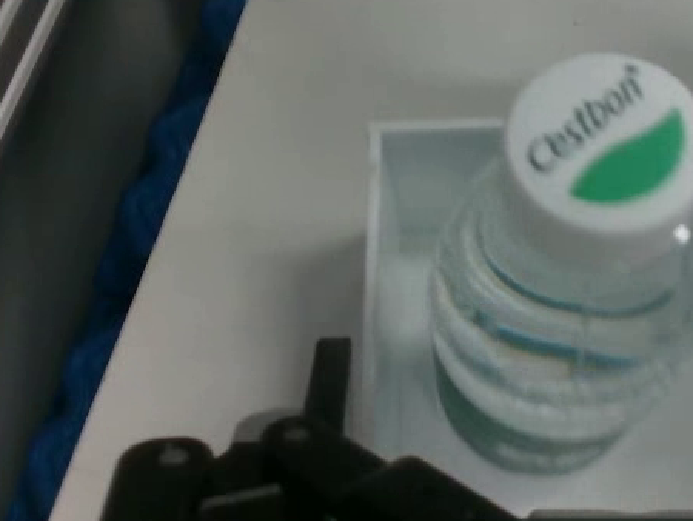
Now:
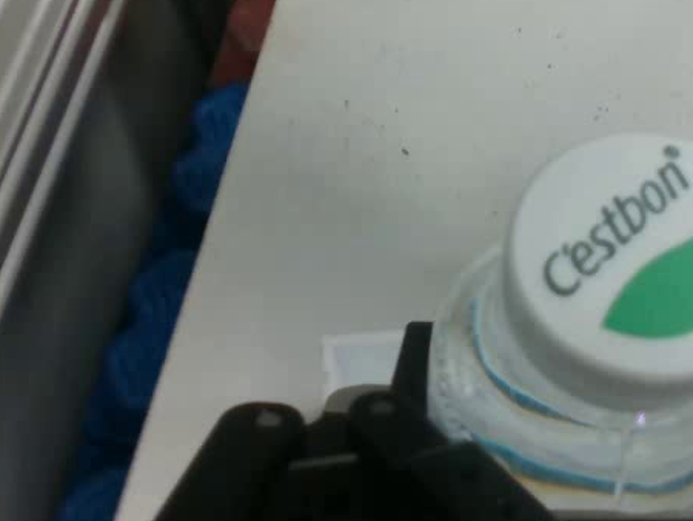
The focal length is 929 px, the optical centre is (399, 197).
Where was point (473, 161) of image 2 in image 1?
out of view
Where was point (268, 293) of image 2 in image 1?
[306, 103]
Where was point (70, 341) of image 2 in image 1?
[86, 179]
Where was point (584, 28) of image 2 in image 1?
out of view
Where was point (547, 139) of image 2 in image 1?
out of view
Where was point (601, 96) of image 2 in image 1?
out of view
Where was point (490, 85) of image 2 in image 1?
out of view
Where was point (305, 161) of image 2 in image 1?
out of view
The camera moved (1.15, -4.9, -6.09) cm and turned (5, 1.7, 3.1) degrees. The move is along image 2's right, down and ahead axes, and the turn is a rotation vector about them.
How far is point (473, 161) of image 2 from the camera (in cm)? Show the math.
Match in image 1: out of view, so can't triangulate
Depth ≈ 47.2 cm
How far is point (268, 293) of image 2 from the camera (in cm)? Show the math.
Match in image 1: (306, 103)
Lens distortion: small
With the camera's turn undone = (306, 103) rotated by (-5, -1.7, -3.1) degrees = (276, 190)
Disparity in y = 190 - 293 = -103 px
Pixels from centre = 190 - 197 = -7 px
Depth = (focal length × move down - pixels from centre × move ahead) / disparity = (929 × (-4.9) - (-7) × (-6.09)) / (-103) = (-4552.1 - 42.63) / (-103) = -4594.73 / (-103) = 44.6 cm
